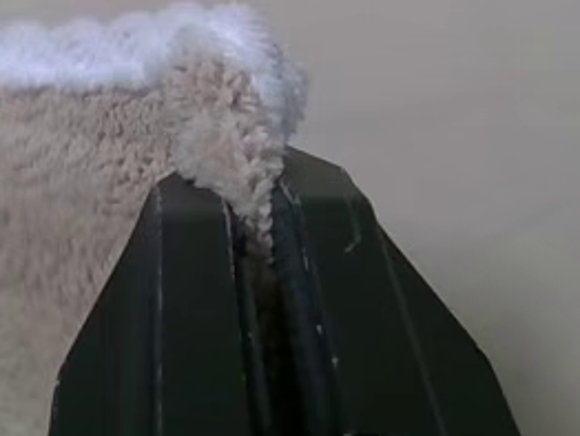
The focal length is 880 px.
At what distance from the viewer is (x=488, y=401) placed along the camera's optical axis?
0.067 m

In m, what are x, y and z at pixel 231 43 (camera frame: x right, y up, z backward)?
(-0.006, 0.018, -0.090)

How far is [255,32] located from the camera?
91 mm

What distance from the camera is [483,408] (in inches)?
2.63

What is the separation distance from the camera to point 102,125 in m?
0.097

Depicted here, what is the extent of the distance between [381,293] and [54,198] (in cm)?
4.5

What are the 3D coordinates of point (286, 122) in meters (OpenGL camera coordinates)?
(0.000, 0.010, -0.087)

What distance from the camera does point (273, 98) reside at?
8.7cm

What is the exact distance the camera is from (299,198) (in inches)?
3.11

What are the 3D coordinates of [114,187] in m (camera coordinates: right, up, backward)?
(-0.020, 0.004, -0.096)

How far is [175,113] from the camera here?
0.091 m

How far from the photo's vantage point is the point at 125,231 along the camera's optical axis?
3.79 inches

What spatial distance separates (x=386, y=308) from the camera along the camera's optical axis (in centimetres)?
7.0
